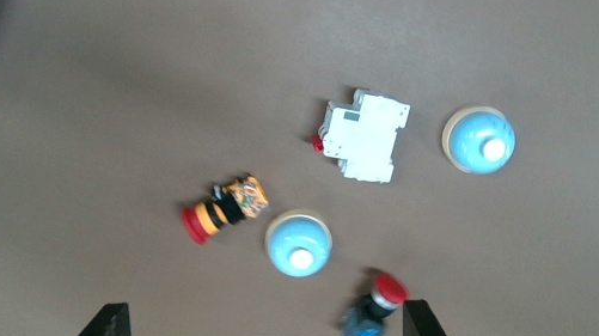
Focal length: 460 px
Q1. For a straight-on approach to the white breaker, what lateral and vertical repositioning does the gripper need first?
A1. Right 2.7 inches; up 1.5 inches.

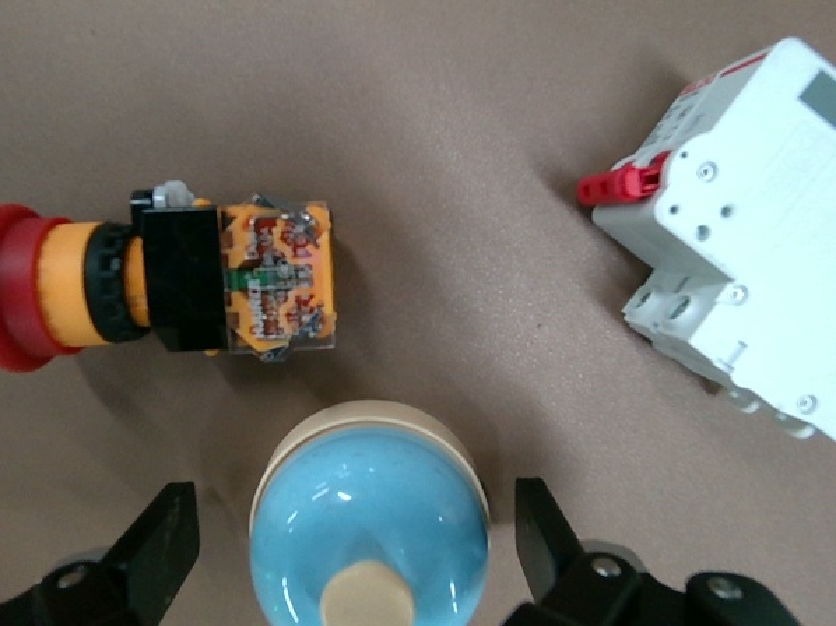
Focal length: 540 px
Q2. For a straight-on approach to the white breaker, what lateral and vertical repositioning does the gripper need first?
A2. Right 3.2 inches; up 3.1 inches.

